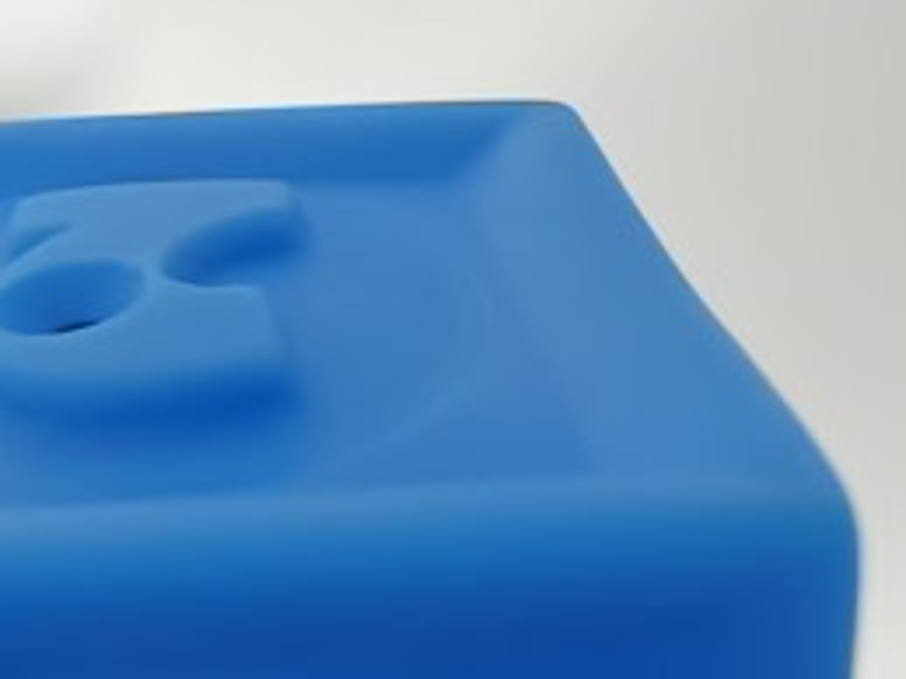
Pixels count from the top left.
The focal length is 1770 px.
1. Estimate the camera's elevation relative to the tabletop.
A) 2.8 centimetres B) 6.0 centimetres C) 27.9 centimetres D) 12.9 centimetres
C
